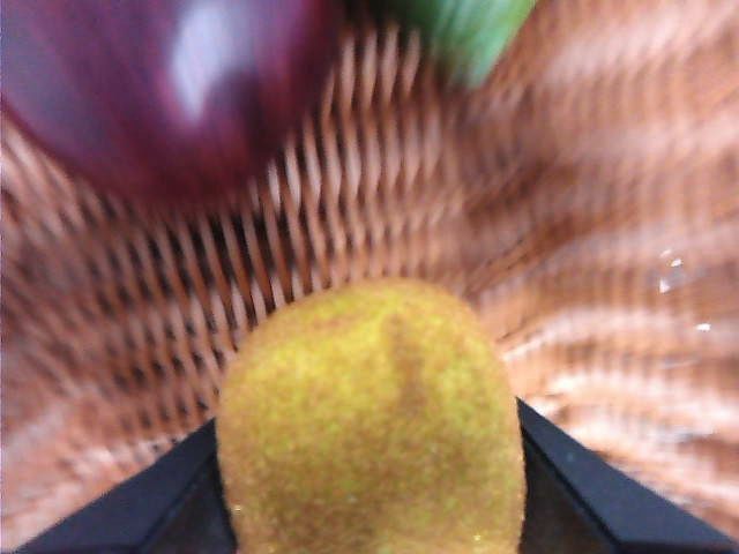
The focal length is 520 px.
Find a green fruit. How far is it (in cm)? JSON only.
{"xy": [367, 421], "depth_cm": 8.9}
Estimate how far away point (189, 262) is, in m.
0.144
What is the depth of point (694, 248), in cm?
12.2
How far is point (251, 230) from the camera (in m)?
0.144
